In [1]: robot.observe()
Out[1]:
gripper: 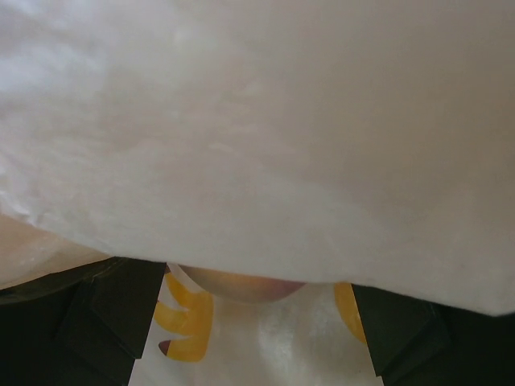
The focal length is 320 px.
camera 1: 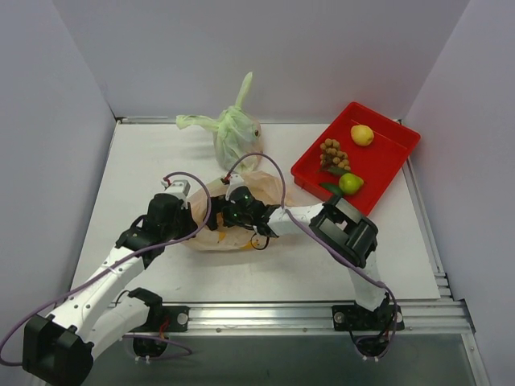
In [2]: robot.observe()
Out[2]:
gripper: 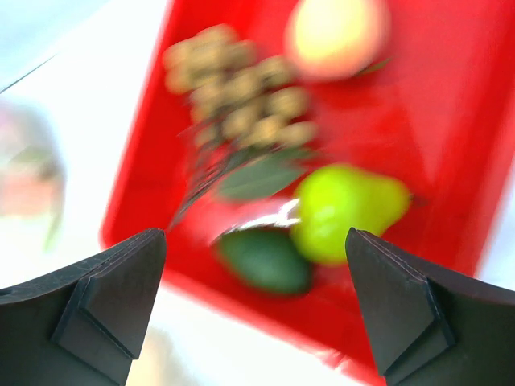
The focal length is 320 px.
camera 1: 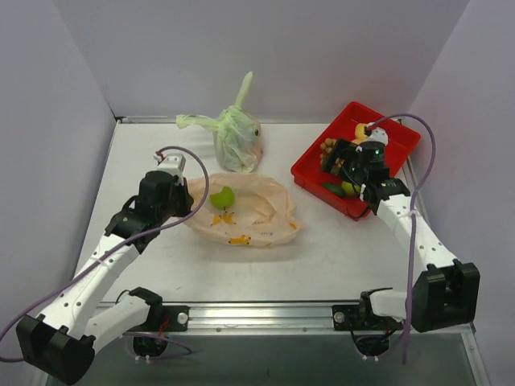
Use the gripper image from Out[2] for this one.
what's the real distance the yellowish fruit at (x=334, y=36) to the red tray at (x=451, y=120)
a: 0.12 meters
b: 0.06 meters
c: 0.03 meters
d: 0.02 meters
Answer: a: 0.12 meters
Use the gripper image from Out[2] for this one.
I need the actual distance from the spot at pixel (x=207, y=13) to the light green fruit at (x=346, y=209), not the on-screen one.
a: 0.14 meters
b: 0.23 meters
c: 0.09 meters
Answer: b: 0.23 meters
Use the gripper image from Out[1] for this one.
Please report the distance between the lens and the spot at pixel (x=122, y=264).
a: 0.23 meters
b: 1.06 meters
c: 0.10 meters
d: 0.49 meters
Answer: c: 0.10 meters
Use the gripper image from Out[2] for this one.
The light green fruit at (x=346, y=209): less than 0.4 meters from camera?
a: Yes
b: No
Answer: a: Yes
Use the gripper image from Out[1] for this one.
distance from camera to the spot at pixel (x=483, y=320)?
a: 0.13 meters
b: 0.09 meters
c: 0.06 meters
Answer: c: 0.06 meters
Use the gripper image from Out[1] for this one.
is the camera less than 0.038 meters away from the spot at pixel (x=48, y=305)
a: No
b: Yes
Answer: a: No
